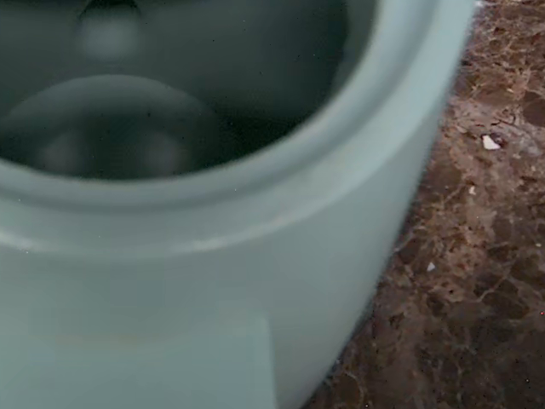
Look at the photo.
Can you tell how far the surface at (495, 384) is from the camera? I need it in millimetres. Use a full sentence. The surface at (495, 384) is at a depth of 234 millimetres.
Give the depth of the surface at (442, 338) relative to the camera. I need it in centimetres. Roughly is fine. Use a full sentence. From the viewpoint of this photo, the surface at (442, 338) is 23 centimetres away.
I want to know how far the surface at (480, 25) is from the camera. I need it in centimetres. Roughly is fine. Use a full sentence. The surface at (480, 25) has a depth from the camera of 30 centimetres.
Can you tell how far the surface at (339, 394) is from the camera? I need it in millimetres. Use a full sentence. From the viewpoint of this photo, the surface at (339, 394) is 217 millimetres away.
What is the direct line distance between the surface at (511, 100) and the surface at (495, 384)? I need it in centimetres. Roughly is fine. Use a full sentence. The straight-line distance between the surface at (511, 100) and the surface at (495, 384) is 12 centimetres.
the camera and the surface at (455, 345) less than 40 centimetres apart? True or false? true
